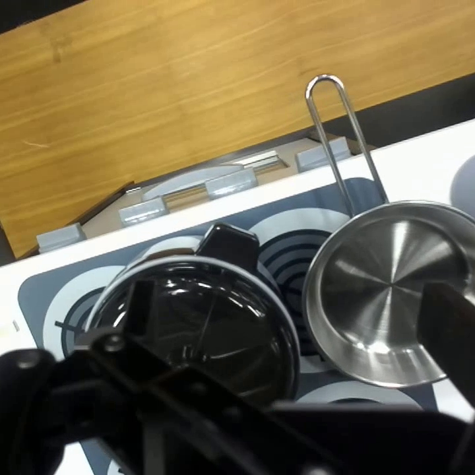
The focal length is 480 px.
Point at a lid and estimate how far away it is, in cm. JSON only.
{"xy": [208, 318], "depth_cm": 26.0}
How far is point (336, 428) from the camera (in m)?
0.091
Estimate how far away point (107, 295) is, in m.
0.261
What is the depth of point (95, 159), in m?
0.824
